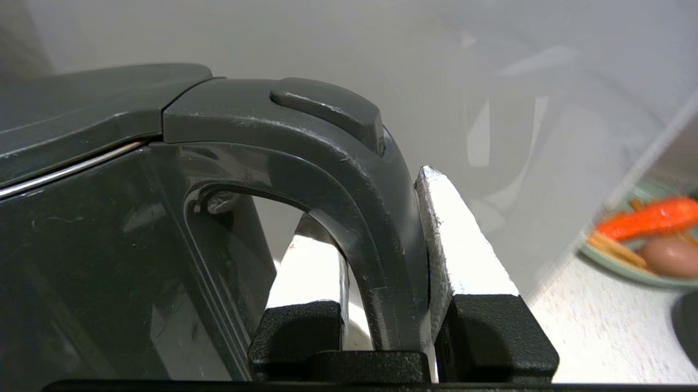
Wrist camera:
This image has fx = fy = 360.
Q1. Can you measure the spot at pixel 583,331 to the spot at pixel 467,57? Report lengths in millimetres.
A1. They're about 283 mm apart.

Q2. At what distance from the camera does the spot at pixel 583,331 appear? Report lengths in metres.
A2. Looks like 0.334 m.

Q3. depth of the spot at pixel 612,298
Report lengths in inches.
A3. Close to 14.3 in.

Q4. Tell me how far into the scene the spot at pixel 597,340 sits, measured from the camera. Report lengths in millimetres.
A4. 329 mm or so.

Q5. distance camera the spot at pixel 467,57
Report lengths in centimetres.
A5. About 32.9 cm from the camera.

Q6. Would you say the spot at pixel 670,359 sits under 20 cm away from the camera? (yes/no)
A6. no

